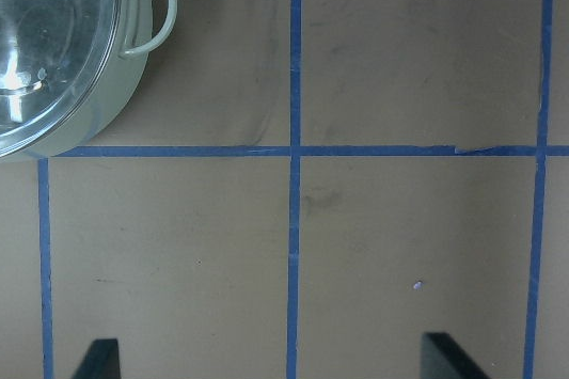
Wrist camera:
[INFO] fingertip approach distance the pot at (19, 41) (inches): 8.0
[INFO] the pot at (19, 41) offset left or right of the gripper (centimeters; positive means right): -16.2
